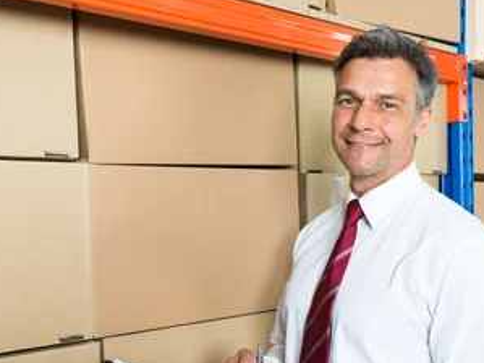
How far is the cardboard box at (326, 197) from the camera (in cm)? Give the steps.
Edges: (308, 172), (307, 223)
Actual size ≈ 11.3 cm
Size in pixels = √((308 − 307)² + (223 − 172)²) = 51 px
Focal length ≈ 630 px
Distance from the camera = focal length × actual size / size in pixels = 630 × 11.3 / 51 = 139.6 cm
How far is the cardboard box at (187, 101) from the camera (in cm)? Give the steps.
Edges: (81, 91), (295, 91)
Actual size ≈ 39.1 cm
Size in pixels = 295 − 81 = 214 px
Distance from the camera = focal length × actual size / size in pixels = 630 × 39.1 / 214 = 115.1 cm
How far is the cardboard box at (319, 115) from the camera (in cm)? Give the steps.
Edges: (297, 115), (446, 115)
Actual size ≈ 32.9 cm
Size in pixels = 446 − 297 = 149 px
Distance from the camera = focal length × actual size / size in pixels = 630 × 32.9 / 149 = 139.1 cm
